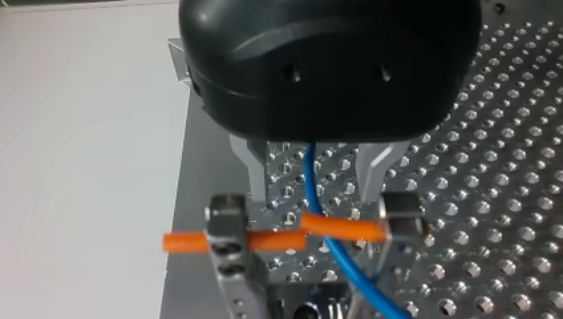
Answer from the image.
the spot at pixel (x=402, y=297) depth from viewpoint (centimetres) = 22
depth reading for the spot at pixel (x=294, y=245) (centimetres) = 6
camera proximity the spot at pixel (x=11, y=301) vs the spot at pixel (x=214, y=157) = spot at pixel (x=11, y=301)
3D distance between the spot at pixel (x=402, y=297) and the spot at pixel (x=294, y=245) (centimetres) = 18
nearer to lens (the spot at pixel (x=193, y=229) / the spot at pixel (x=149, y=148)) = spot at pixel (x=193, y=229)
depth of the spot at pixel (x=5, y=246) (centimetres) = 25
